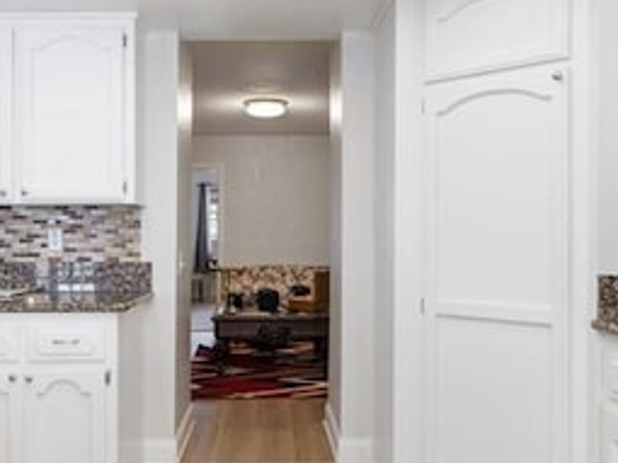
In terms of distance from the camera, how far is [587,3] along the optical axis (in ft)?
7.93

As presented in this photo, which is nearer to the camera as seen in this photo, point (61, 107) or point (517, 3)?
point (517, 3)

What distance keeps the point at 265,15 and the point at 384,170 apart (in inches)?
37.1

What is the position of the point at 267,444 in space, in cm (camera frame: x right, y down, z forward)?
(-24, 122, 396)

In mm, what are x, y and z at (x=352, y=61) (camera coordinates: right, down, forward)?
(229, -911, 3649)

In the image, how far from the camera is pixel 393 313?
2970 mm

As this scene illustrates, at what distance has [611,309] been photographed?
2.41 metres

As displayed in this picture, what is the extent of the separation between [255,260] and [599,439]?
6271 mm

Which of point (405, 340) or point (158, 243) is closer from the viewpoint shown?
point (405, 340)

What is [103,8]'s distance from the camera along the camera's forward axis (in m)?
3.19

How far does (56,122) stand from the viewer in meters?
3.27

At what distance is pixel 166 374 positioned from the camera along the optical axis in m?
3.64

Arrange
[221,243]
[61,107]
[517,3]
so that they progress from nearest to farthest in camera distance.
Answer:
[517,3] < [61,107] < [221,243]

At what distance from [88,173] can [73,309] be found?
708 mm

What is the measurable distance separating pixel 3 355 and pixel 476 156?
215 cm

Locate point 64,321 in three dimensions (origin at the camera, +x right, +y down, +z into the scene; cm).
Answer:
(-106, 39, 295)

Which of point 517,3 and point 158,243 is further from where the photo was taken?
point 158,243

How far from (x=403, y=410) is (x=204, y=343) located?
4.96 meters

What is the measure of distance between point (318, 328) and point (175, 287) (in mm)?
3349

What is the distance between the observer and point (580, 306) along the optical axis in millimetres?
2454

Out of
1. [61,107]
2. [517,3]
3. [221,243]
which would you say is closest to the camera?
[517,3]

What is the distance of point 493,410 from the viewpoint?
2.70m

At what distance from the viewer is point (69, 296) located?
328 centimetres
